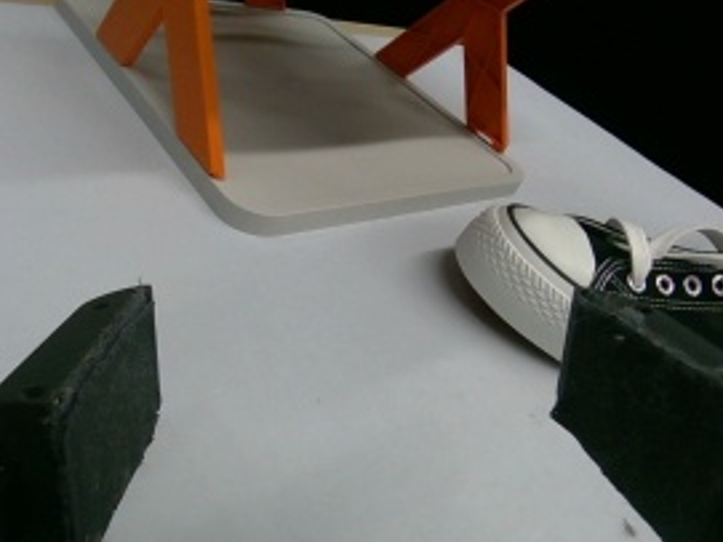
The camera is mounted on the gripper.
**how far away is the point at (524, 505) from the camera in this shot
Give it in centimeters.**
around 20.6 cm

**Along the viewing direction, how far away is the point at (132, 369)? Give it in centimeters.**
around 8.6 cm

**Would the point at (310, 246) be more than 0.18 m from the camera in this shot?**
yes

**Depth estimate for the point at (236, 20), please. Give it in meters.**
around 0.435 m

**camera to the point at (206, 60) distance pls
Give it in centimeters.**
around 25.3 cm

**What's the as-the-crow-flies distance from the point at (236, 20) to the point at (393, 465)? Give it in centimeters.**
around 36.6 cm

